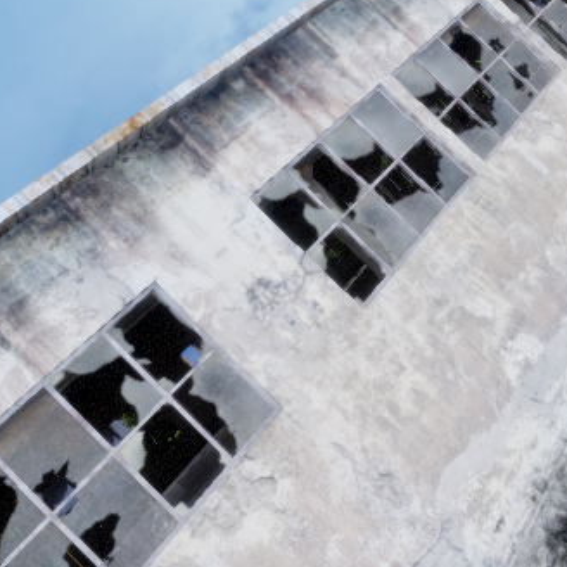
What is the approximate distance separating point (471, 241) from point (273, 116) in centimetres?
425

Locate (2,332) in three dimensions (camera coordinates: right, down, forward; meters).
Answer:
(-3.62, 0.55, 7.88)

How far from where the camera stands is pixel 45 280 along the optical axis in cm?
814

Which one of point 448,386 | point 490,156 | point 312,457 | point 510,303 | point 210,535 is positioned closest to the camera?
point 210,535

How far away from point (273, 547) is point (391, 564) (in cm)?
169

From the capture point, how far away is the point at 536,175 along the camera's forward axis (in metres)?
10.7

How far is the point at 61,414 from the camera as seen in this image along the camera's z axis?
2487 centimetres

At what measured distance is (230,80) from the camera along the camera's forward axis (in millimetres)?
9579

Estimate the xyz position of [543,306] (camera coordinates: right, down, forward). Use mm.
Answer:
(4788, 400, 9884)

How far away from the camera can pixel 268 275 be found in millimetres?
8862

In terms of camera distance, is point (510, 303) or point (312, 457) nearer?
point (312, 457)

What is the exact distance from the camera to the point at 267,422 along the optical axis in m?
8.49

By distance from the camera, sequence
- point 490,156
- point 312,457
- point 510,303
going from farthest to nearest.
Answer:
point 490,156 → point 510,303 → point 312,457

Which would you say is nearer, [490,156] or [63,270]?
[63,270]

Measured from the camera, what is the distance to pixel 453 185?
3219cm

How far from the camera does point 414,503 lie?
8.52 m

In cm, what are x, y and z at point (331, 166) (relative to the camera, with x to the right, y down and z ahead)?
(274, -671, 3059)

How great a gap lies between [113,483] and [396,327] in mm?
80004

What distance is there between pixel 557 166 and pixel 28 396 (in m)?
10.2

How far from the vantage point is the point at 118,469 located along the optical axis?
82348 mm

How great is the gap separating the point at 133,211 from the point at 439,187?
23504 mm

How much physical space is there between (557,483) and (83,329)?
301 inches

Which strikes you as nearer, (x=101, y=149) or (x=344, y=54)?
(x=101, y=149)
